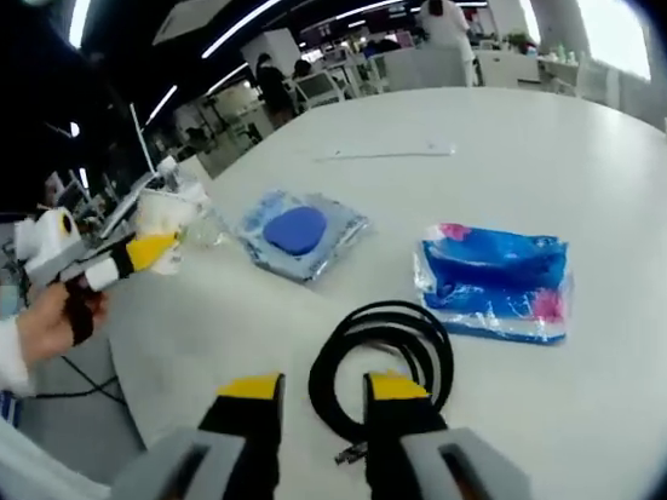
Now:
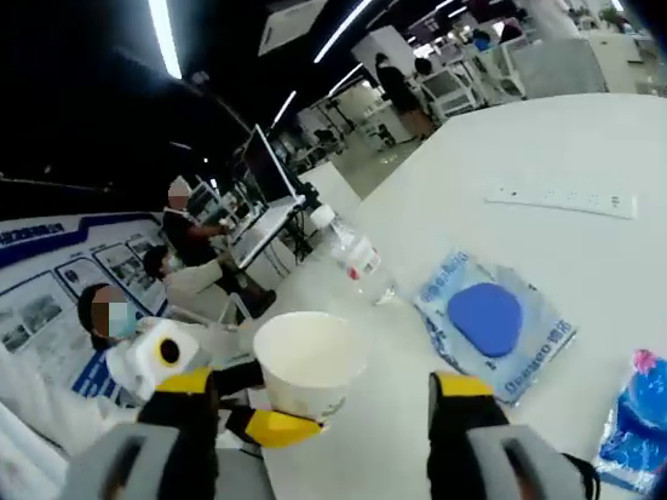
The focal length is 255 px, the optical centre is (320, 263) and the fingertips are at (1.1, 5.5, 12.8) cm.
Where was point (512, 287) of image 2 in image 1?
[319, 206]
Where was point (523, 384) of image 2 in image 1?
[323, 262]
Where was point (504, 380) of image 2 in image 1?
[308, 265]
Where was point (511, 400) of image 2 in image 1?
[312, 275]
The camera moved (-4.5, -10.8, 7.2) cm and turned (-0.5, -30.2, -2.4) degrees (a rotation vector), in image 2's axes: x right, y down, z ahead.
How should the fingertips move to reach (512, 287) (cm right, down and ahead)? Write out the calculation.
Same point in image 1: (319, 206)
Lens distortion: too large to triangulate
Depth ≈ 23.1 cm
Right of the camera ≈ 22.1 cm
Down from the camera ≈ 2.8 cm
Offset = (right, down, depth) − fingertips = (22.1, 2.8, 23.1) − (1.1, 5.5, 12.8) = (21.0, -2.7, 10.3) cm
Would the fingertips close on that exact spot? no
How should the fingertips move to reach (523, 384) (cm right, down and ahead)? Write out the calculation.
Same point in image 1: (323, 262)
Lens distortion: too large to triangulate
Depth ≈ 15.0 cm
Right of the camera ≈ 17.8 cm
Down from the camera ≈ 10.7 cm
Offset = (right, down, depth) − fingertips = (17.8, 10.7, 15.0) − (1.1, 5.5, 12.8) = (16.7, 5.2, 2.2) cm
Would the fingertips close on that exact spot? no
